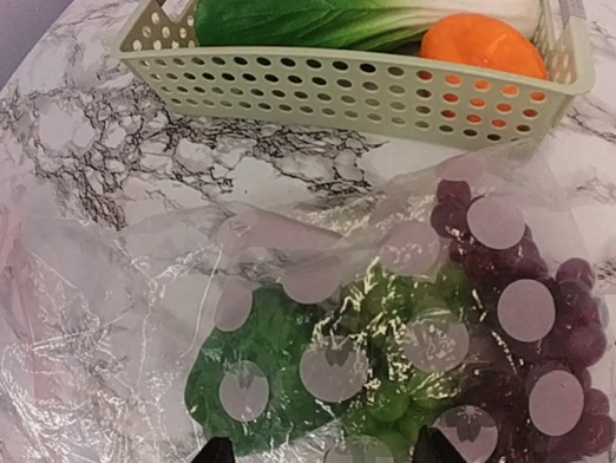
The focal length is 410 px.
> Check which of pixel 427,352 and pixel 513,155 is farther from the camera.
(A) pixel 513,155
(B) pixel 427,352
(A) pixel 513,155
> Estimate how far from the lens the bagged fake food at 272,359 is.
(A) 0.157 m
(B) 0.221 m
(A) 0.157 m
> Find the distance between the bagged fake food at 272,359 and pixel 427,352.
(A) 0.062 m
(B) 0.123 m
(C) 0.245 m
(A) 0.062 m
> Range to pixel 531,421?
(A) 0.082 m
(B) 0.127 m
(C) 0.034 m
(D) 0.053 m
(B) 0.127 m
